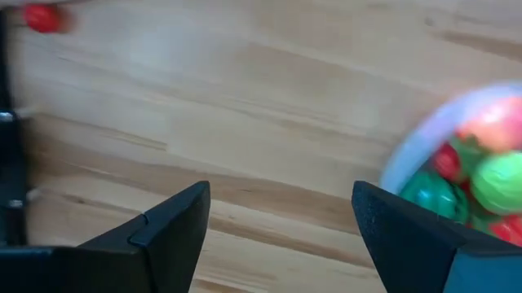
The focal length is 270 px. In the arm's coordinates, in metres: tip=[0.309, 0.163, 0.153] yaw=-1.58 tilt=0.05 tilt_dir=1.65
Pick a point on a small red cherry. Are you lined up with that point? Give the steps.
Small red cherry: pixel (42, 17)
Going straight down, the gripper lands at: (282, 110)
Gap right in the picture ≈ -0.219 m
Gap up in the picture ≈ 0.087 m
Picture right, in the arm's axes = (cos(yaw), sin(yaw)) = (cos(-1.58), sin(-1.58)) = (-0.009, -1.000)
Picture up, in the arm's axes = (-sin(yaw), cos(yaw)) = (1.000, -0.009)
Move = gap right * picture right + gap up * picture up = -0.219 * (-0.009, -1.000) + 0.087 * (1.000, -0.009) = (0.089, 0.218) m
Target = tip + move = (0.309, 0.163) + (0.089, 0.218) = (0.398, 0.381) m
Distance to move = sqrt(0.089^2 + 0.218^2) = 0.235 m
Lined up (within 0.02 m)? 0.235 >= 0.02, so no
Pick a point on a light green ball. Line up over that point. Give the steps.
Light green ball: pixel (497, 176)
Going straight down, the gripper lands at: (282, 110)
Gap right in the picture ≈ 0.167 m
Gap up in the picture ≈ -0.035 m
Picture right, in the arm's axes = (cos(yaw), sin(yaw)) = (cos(-1.58), sin(-1.58)) = (-0.009, -1.000)
Picture up, in the arm's axes = (-sin(yaw), cos(yaw)) = (1.000, -0.009)
Move = gap right * picture right + gap up * picture up = 0.167 * (-0.009, -1.000) + (-0.035) * (1.000, -0.009) = (-0.037, -0.167) m
Target = tip + move = (0.309, 0.163) + (-0.037, -0.167) = (0.272, -0.004) m
Distance to move = sqrt((-0.037)^2 + (-0.167)^2) = 0.171 m
Already lined up (within 0.02 m)? 0.171 >= 0.02, so no
